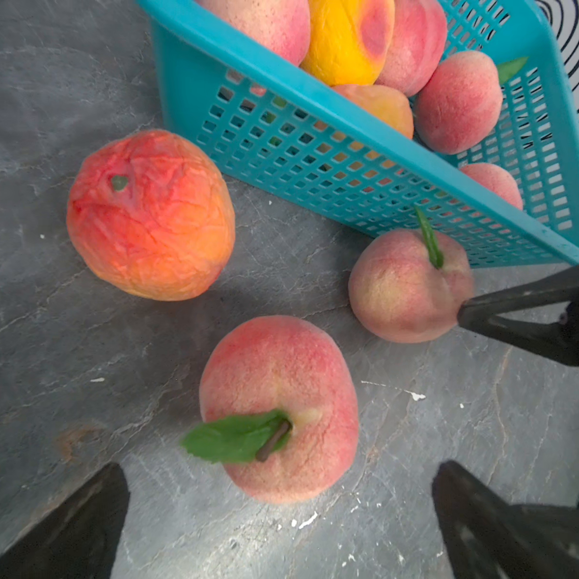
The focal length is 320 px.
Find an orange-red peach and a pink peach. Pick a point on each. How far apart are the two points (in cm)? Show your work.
Orange-red peach: pixel (277, 365), depth ≈ 13.3 cm
Pink peach: pixel (457, 107), depth ≈ 28.9 cm
Offset across the image ≈ 24.3 cm
Depth offset = 28.9 − 13.3 = 15.6 cm
Total distance = √(offset across the image² + depth offset²) = √(24.3² + 15.6²) = 28.9 cm
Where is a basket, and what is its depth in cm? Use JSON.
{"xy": [280, 131], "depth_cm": 15.8}
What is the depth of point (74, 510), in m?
0.07
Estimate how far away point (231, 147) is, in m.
0.18
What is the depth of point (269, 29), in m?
0.17
